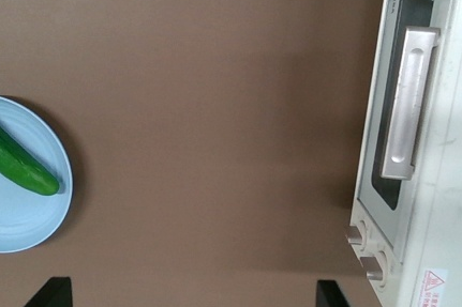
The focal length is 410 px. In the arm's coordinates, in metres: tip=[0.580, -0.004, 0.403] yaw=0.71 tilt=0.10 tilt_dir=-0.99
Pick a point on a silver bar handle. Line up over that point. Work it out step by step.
Silver bar handle: at (419, 39)
Going straight down, the gripper lands at: (225, 108)
Offset right in the picture ≈ 0.166 m
Offset up in the picture ≈ 0.087 m
Picture right, in the arm's axes = (cos(yaw), sin(yaw)) = (cos(0.71), sin(0.71)) = (0.758, 0.652)
Picture up, in the arm's axes = (-sin(yaw), cos(yaw)) = (-0.652, 0.758)
Move = offset right * picture right + offset up * picture up = 0.166 * (0.758, 0.652) + 0.087 * (-0.652, 0.758) = (0.069, 0.174) m
Target = tip + move = (0.580, -0.004) + (0.069, 0.174) = (0.649, 0.170) m
Distance to move = sqrt(0.069^2 + 0.174^2) = 0.187 m
Lined up before the move (within 0.02 m)? 0.187 >= 0.02, so no
